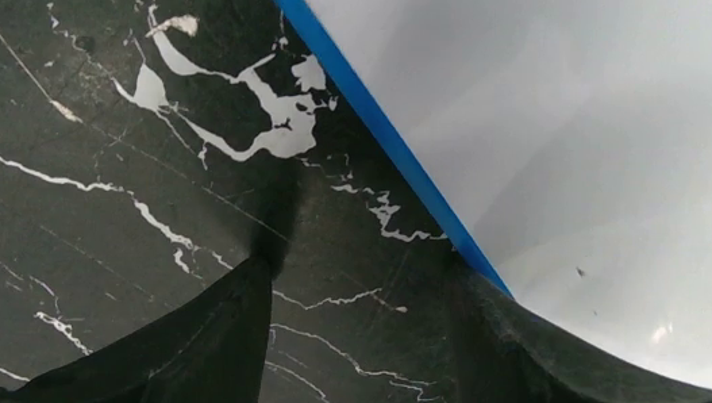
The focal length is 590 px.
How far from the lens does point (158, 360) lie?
82 millimetres

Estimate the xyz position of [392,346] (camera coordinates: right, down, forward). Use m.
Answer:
(0.010, 0.041, 0.165)

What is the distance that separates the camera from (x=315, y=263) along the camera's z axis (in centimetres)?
14.8

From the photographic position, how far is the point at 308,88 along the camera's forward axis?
4.80 inches

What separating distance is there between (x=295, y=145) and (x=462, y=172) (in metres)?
0.038

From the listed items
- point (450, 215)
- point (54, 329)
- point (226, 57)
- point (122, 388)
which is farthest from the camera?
point (54, 329)

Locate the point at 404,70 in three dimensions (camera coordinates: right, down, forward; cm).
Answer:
(1.0, -2.7, 11.9)

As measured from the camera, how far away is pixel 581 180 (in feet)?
0.438

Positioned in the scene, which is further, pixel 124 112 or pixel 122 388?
pixel 124 112

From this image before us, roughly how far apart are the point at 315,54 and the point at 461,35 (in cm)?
2.9

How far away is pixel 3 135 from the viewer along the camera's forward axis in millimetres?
129

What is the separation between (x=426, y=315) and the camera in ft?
0.520

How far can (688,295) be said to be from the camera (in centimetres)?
15.3

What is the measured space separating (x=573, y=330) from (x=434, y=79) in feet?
0.280

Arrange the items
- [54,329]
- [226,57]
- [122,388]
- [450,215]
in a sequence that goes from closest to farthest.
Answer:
[122,388]
[226,57]
[450,215]
[54,329]

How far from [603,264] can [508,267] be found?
2.4 cm

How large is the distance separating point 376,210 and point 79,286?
3.19 inches

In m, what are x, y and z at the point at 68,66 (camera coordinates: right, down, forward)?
(-0.059, -0.028, 0.120)

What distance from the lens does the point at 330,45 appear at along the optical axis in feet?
0.382

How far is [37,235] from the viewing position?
5.67 inches

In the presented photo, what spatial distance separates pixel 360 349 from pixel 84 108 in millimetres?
95

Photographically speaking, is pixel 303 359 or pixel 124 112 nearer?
pixel 124 112

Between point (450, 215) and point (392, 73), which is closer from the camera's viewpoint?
point (392, 73)
